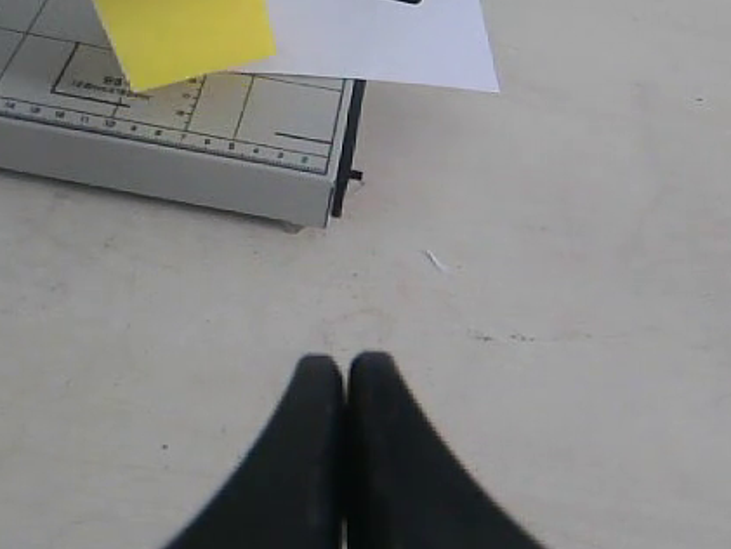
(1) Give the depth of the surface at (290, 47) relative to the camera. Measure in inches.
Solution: About 15.0 inches
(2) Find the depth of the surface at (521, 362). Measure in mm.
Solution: About 348 millimetres
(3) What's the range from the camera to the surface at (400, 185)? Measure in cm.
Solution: About 39.4 centimetres
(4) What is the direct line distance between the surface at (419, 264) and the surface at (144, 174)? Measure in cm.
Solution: About 12.2 centimetres
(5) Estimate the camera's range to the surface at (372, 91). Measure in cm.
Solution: About 42.9 centimetres
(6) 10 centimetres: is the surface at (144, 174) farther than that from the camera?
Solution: Yes
